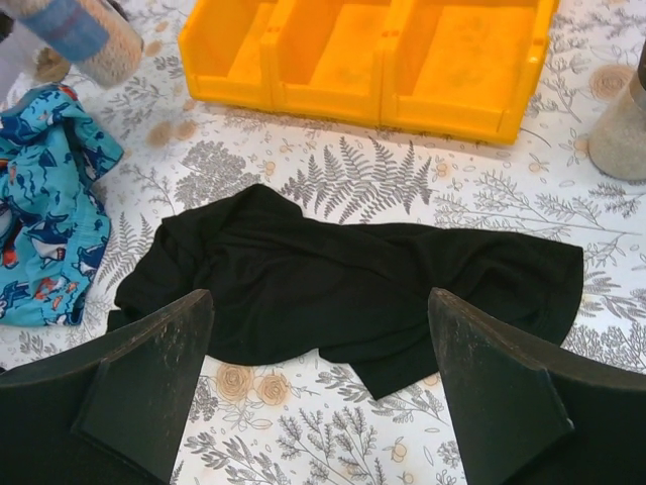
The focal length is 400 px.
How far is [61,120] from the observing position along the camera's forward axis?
1.516ft

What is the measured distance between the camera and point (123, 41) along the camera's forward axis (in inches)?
14.75

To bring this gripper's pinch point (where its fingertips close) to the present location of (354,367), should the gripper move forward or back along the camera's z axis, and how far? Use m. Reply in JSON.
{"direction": "forward", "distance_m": 0.187}

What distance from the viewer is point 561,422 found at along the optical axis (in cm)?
6.5

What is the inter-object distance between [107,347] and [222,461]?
1.035 feet

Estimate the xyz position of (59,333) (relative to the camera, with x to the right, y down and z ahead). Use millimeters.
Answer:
(-310, 102, 460)

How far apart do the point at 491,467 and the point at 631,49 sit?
0.41 m

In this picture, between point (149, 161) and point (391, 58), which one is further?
point (149, 161)

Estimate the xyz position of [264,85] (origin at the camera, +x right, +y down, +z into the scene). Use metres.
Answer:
(-0.061, -0.167, 0.410)

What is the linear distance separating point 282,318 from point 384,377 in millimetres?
102

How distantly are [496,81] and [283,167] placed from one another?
22.8cm

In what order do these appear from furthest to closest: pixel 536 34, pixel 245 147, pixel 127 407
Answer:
pixel 245 147
pixel 536 34
pixel 127 407

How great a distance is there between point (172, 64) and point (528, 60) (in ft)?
1.50

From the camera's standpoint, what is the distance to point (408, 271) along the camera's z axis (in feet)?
1.05

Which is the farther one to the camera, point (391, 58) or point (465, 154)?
point (465, 154)

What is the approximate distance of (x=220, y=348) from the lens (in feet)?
1.21

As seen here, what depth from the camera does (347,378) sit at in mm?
340

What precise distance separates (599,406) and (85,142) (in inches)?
22.70

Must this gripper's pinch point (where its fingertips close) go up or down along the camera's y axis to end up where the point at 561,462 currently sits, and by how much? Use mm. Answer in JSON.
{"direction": "down", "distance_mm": 18}

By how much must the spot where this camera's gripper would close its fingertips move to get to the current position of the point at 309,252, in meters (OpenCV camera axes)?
(-0.011, -0.014, 0.210)

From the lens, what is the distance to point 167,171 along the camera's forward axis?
1.592 feet

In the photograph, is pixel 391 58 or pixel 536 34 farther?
pixel 391 58

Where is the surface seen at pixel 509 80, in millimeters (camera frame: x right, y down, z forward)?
(177, -158, 373)

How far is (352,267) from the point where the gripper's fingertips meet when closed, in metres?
0.20

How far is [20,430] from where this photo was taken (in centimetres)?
5.7

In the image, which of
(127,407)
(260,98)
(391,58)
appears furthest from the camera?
(260,98)

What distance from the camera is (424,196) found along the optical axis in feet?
1.21
